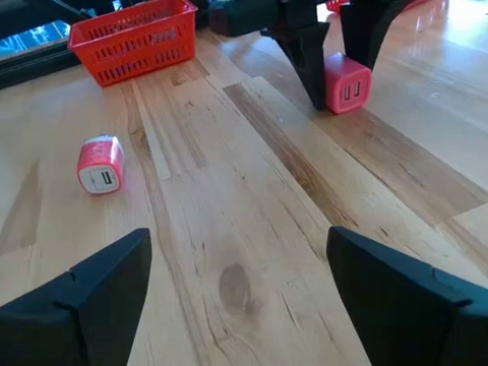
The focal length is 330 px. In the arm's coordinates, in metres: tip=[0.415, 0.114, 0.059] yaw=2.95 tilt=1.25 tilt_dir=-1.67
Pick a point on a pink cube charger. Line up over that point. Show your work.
Pink cube charger: at (347, 74)
Where the gripper would land: (276, 332)
Offset right in the image ~ 0.083 m
Offset up in the image ~ 0.173 m
Image right, in the arm's axes = (cos(yaw), sin(yaw)) = (cos(2.95), sin(2.95)) = (-0.982, 0.190)
Image up, in the arm's axes = (-sin(yaw), cos(yaw)) = (-0.190, -0.982)
Move = offset right * image right + offset up * image up = 0.083 * (-0.982, 0.190) + 0.173 * (-0.190, -0.982) = (-0.114, -0.154) m
Target = tip + move = (0.415, 0.114) + (-0.114, -0.154) = (0.301, -0.040) m
Length of the move = sqrt((-0.114)**2 + (-0.154)**2) = 0.192 m
Lined up before moving (within 0.02 m)? 0.192 >= 0.02, so no
